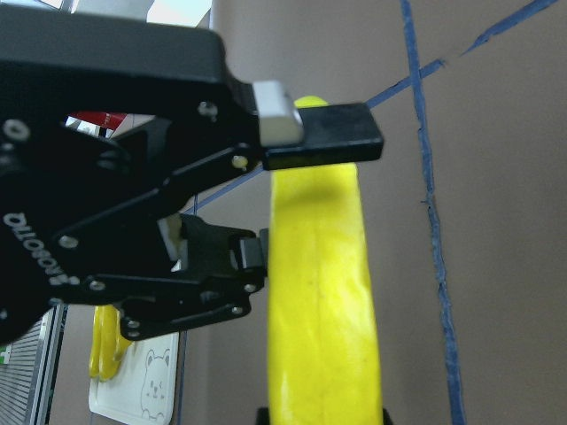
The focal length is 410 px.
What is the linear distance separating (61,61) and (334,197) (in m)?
0.092

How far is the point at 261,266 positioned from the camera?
0.172m

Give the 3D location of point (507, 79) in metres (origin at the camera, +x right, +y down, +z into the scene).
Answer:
(0.150, -0.089, 0.275)

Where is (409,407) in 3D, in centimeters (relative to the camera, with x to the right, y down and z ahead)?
(8.6, 13.5, 28.1)

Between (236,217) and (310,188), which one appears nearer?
(310,188)

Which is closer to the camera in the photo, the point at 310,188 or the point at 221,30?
the point at 310,188

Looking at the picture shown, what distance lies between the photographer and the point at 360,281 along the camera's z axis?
132 mm

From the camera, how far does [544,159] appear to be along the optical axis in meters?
0.246

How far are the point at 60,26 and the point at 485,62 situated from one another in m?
0.283

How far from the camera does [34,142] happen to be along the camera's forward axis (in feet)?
0.336

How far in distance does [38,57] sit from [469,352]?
0.880 feet

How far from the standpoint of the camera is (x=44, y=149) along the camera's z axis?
4.15 inches

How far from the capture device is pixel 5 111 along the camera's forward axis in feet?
0.307

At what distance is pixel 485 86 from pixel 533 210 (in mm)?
97

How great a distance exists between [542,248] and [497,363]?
7.3 centimetres

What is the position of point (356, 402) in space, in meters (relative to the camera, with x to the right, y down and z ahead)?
(0.021, 0.055, 0.118)

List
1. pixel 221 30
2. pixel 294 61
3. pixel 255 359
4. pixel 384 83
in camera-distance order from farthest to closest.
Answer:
pixel 221 30 > pixel 294 61 > pixel 255 359 > pixel 384 83

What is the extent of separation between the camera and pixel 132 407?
2.147ft

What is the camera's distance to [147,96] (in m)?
0.098

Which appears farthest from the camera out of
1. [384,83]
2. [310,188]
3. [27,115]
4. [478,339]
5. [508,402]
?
[384,83]

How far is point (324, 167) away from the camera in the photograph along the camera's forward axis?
0.152m

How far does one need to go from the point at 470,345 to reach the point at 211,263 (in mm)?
183

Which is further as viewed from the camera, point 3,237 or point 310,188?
point 310,188
